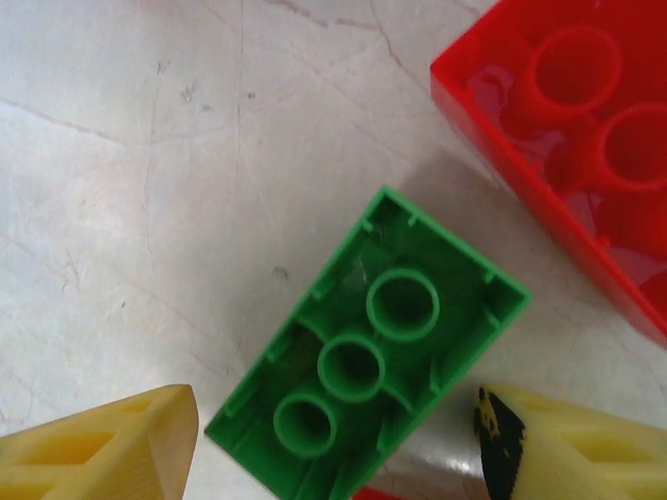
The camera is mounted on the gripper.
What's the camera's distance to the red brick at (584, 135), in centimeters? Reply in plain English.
Roughly 7 centimetres from the viewpoint.
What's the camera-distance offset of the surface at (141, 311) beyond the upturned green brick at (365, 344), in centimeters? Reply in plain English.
by 4 centimetres
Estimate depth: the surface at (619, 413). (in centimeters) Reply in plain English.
9 centimetres or so.
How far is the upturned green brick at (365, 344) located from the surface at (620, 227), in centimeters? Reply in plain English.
Just about 5 centimetres.
